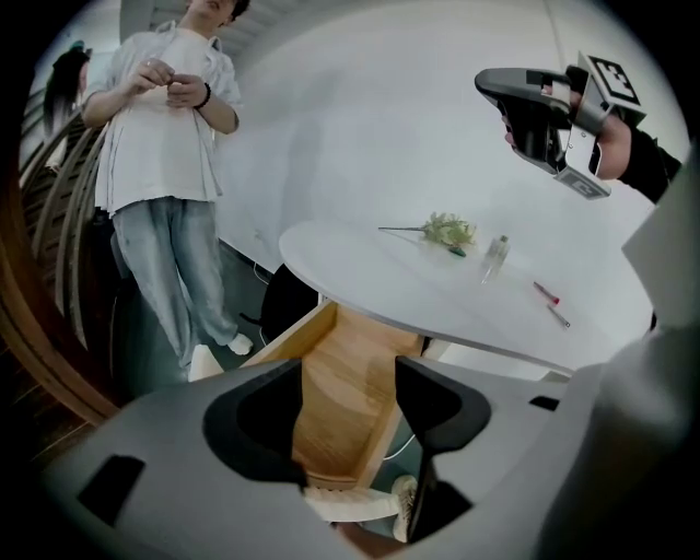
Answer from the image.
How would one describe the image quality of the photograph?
The image has strong fisheye distortion with dark corners and appears somewhat soft.

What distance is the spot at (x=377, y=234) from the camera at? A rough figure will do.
Roughly 18 inches from the viewpoint.

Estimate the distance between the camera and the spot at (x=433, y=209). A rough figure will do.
About 23 inches.

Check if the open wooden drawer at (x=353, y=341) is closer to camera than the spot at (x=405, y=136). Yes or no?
Yes

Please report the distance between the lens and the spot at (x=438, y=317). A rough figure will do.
About 7 inches from the camera.

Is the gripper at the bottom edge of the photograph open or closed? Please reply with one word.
Open

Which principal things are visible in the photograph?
The photograph shows a standing person, a white table bearing a plant sprig, a small clear bottle and two pen-like objects, a wooden drawer, and a hand-held device on a second person's hand.

